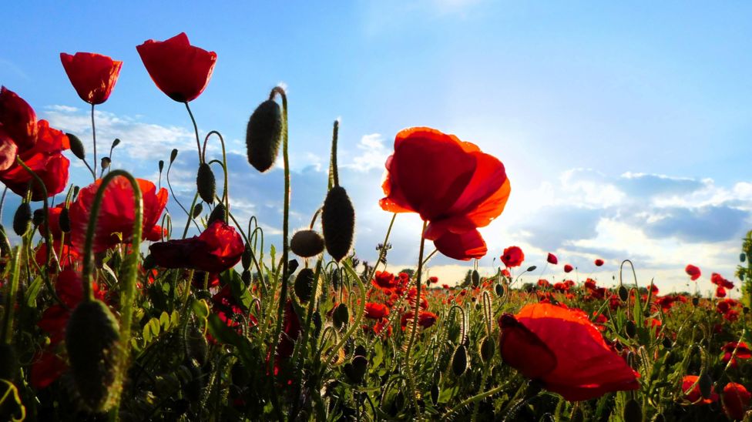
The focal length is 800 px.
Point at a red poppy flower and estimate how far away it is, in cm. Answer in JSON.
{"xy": [562, 353], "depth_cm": 34.0}
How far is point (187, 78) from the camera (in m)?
0.458
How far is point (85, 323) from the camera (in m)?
0.237
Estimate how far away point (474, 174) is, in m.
0.373
